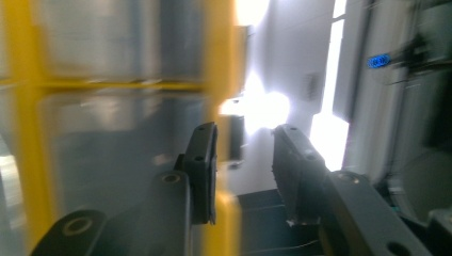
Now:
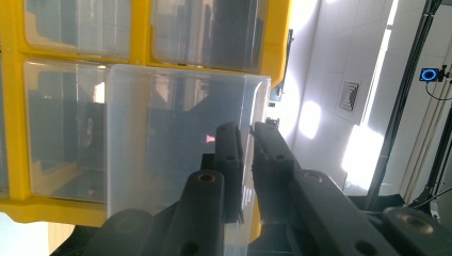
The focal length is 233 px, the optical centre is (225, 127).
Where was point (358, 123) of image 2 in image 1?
[318, 112]
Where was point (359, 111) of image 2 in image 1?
[318, 100]
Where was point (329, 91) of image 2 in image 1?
[290, 83]
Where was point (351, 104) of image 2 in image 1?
[309, 94]
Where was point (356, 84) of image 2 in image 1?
[312, 76]
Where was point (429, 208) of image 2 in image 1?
[388, 185]
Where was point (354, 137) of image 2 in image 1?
[316, 125]
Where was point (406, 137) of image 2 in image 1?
[363, 120]
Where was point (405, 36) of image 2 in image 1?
[352, 27]
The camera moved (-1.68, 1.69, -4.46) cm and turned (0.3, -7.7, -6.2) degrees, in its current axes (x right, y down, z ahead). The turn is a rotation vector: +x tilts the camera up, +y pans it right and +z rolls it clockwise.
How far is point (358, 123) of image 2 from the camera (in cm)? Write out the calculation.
In image 1: (318, 112)
Lens distortion: small
Without the rotation = (318, 112) rotated by (-0.3, 7.7, 6.2) degrees = (358, 125)
Disparity in y = 125 - 123 = 2 px, too small to triangulate
Estimated depth ≈ 287.2 cm
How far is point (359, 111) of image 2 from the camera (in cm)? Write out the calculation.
In image 1: (318, 100)
Lens distortion: small
Without the rotation = (318, 100) rotated by (-0.3, 7.7, 6.2) degrees = (359, 112)
Disparity in y = 112 - 111 = 1 px, too small to triangulate
Estimated depth ≈ 287.8 cm
